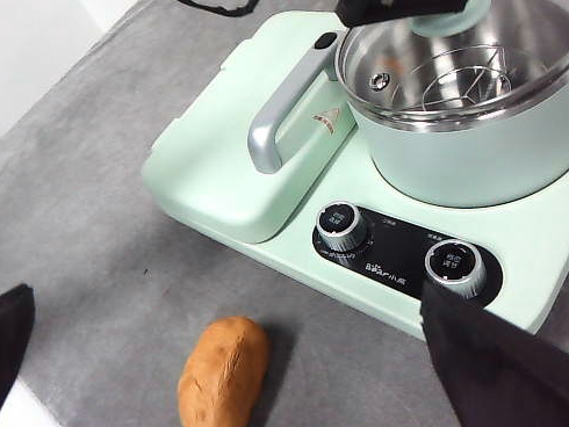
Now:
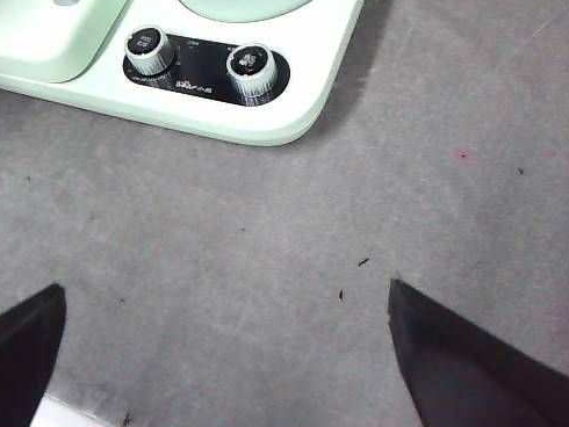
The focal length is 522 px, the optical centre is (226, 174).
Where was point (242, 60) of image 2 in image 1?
[443, 260]
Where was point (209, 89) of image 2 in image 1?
[402, 281]
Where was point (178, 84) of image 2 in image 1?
[368, 266]
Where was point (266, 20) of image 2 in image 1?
[479, 208]
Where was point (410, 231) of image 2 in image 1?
out of view
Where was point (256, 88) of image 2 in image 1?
[458, 293]
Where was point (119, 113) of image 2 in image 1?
[303, 281]
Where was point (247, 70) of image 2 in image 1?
[450, 272]
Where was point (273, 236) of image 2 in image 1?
out of view
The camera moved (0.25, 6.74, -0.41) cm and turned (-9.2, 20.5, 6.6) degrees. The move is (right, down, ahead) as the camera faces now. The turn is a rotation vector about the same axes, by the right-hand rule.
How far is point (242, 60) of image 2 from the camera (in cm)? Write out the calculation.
In image 1: (443, 260)
Lens distortion: small
Without the rotation = (443, 260) rotated by (9.2, -20.5, -6.6) degrees = (247, 158)
Shift in y = 158 - 60 = 98 px
Pixels from centre = 158 - 174 = -16 px
Depth = (focal length · move down - pixels from centre · move ahead) / shift = (522 · 6.74 - (-16) · (-0.41)) / 98 = (3518.28 - 6.56) / 98 = 3511.72 / 98 = 35.8 cm
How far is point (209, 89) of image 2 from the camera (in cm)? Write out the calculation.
In image 1: (402, 281)
Lens distortion: small
Without the rotation = (402, 281) rotated by (9.2, -20.5, -6.6) degrees = (213, 183)
Shift in y = 183 - 89 = 94 px
Pixels from centre = 183 - 174 = 9 px
Depth = (focal length · move down - pixels from centre · move ahead) / shift = (522 · 6.74 - 9 · (-0.41)) / 94 = (3518.28 - (-3.69)) / 94 = 3521.97 / 94 = 37.5 cm
